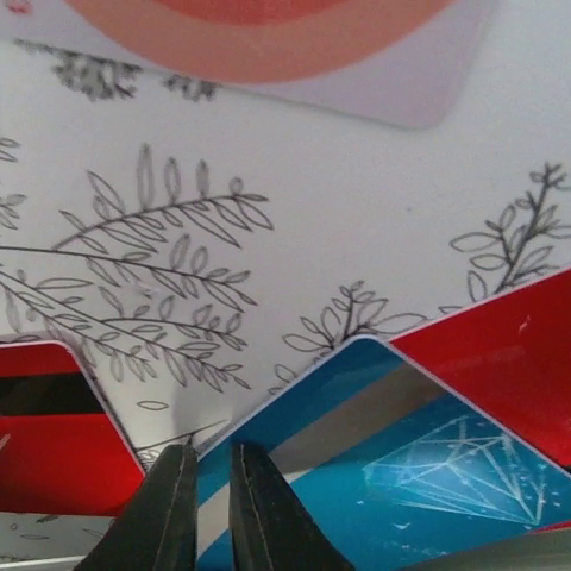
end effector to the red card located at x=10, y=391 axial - 0.8 centimetres.
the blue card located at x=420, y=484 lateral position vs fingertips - Right: 3.6 centimetres.
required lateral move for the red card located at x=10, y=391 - Left.
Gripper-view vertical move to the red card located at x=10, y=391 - Up.
